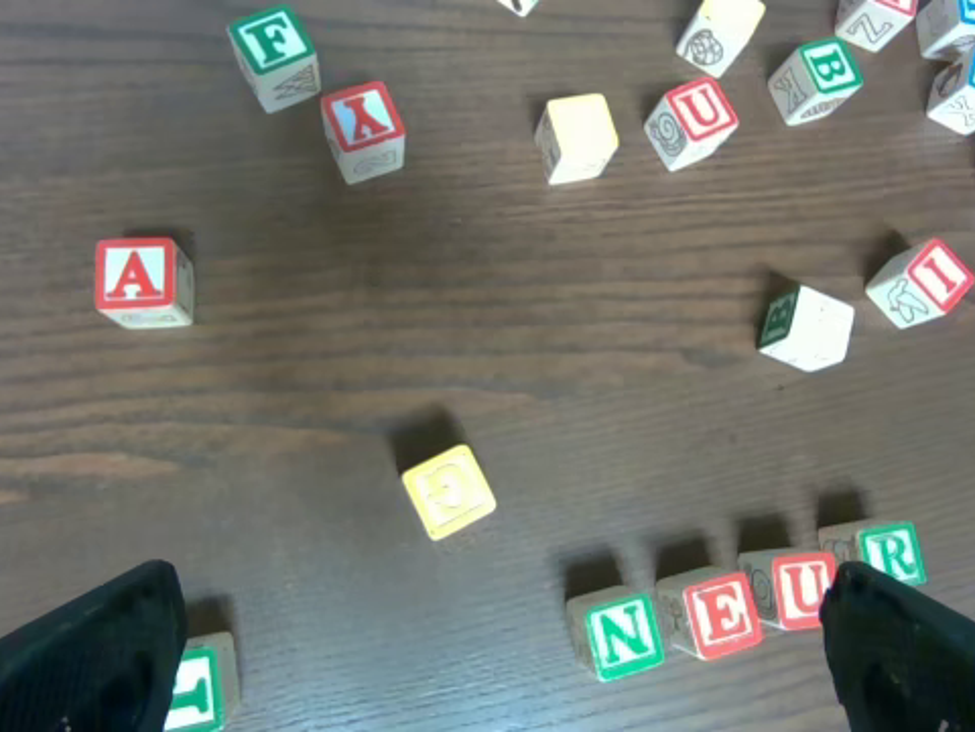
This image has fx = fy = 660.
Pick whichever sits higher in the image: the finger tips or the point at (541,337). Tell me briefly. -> In the image, the point at (541,337) appears higher than the finger tips.
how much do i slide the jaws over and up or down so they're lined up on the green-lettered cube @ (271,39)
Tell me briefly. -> I'd say 0.102 metres left and 0.074 metres up.
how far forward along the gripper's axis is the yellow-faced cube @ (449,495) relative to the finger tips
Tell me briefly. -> 0.148 metres ahead.
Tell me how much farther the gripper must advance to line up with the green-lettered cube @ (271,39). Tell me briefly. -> Estimated 0.259 metres.
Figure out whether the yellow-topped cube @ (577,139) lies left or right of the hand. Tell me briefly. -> Looks like right.
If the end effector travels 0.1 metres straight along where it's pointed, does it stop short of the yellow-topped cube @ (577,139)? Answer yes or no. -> yes
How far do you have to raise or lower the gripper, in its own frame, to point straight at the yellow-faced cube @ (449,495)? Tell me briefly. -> Shift 0.094 metres down.
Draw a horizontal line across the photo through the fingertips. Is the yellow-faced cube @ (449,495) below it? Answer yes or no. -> No.
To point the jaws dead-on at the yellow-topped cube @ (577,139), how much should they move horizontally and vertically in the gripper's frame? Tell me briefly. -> You'd move 0.037 metres right and 0.031 metres up.
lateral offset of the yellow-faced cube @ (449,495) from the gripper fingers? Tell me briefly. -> 0.019 metres left.
